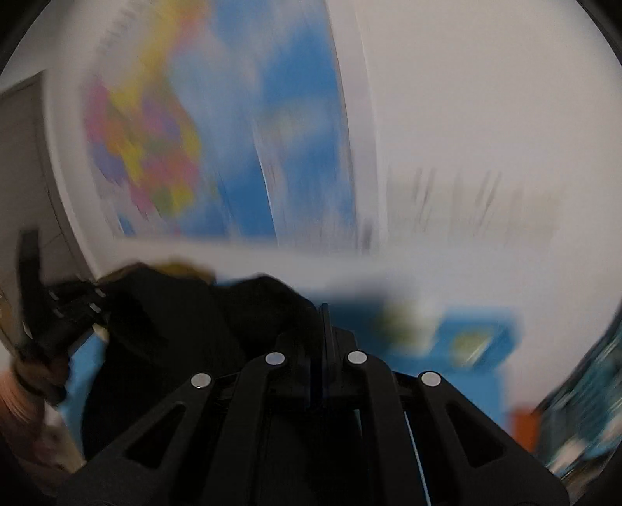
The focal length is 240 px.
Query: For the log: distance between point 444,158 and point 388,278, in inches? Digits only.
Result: 7.4
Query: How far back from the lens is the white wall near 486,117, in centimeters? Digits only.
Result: 18.5
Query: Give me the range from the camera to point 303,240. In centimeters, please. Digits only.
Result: 36.6
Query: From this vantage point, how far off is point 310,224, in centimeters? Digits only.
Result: 34.5
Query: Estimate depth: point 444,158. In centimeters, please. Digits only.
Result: 23.3
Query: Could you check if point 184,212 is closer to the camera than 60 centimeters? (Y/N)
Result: Y
